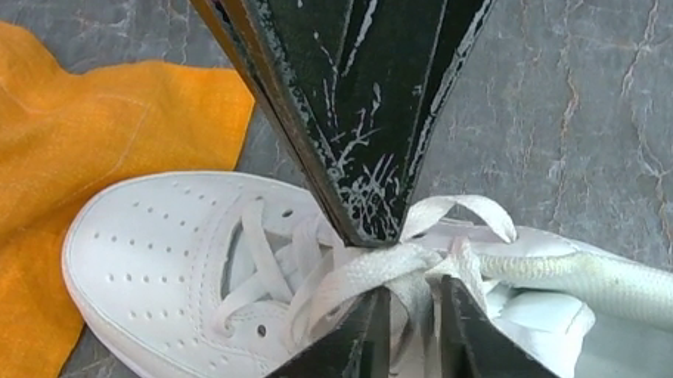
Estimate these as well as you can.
- sideways offset of the shoe @ <204, 276> from fingertips: left 7.2 centimeters
- the shoe @ <204, 276> camera depth: 19.7 centimeters
